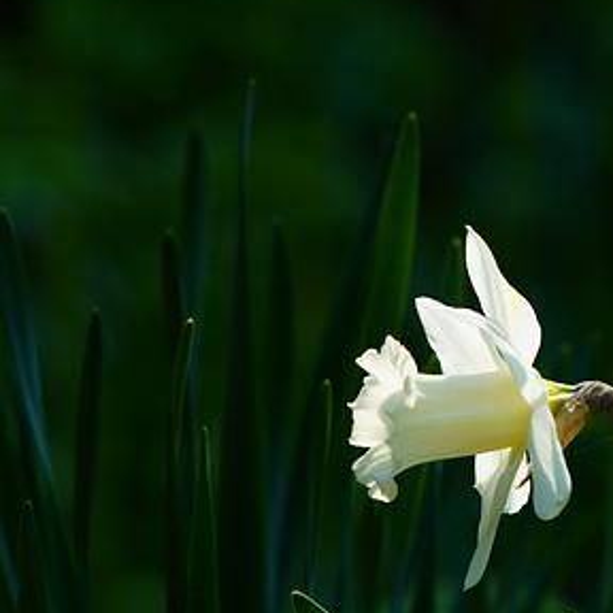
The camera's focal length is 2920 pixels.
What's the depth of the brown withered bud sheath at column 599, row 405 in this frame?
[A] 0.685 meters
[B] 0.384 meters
A

